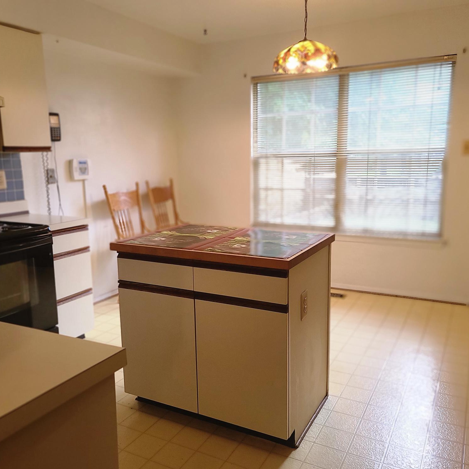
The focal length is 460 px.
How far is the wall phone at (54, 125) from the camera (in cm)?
365.1
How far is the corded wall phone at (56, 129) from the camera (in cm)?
365.1
